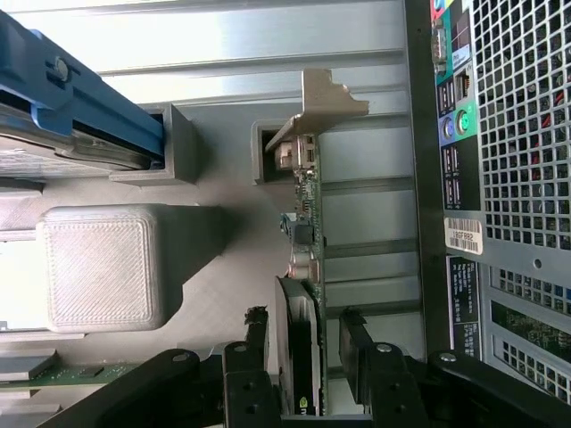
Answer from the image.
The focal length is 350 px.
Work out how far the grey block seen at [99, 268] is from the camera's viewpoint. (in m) Around 0.074 m.
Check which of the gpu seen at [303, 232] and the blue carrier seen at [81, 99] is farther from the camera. the gpu
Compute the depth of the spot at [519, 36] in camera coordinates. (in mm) 138 mm from the camera.
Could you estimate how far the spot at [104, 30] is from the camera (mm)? 216 mm, roughly.
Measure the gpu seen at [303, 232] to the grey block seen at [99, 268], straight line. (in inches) approx 3.4 in
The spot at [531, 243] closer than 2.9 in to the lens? No.
